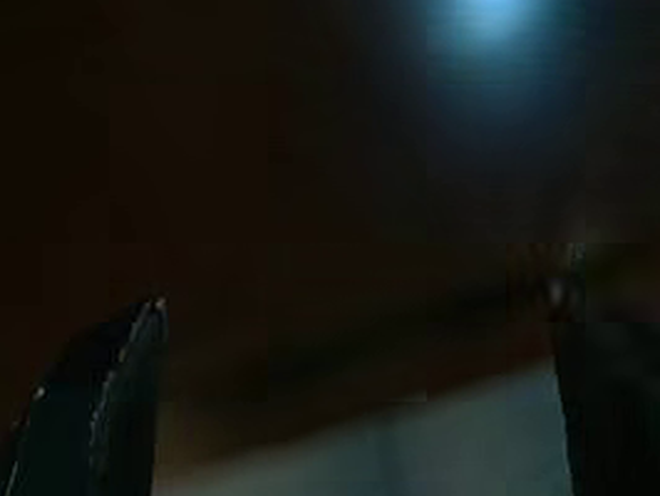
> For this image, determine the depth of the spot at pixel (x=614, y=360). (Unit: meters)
0.091 metres
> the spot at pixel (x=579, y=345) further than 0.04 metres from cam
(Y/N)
Y
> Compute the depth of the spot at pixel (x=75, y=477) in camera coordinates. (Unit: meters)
0.076 metres
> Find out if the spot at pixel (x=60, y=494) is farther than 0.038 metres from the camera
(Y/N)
Y
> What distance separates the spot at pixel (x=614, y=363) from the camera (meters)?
0.090 metres
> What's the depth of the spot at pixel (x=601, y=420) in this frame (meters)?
0.093 metres
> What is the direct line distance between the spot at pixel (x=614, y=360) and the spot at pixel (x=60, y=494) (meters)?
0.048 metres
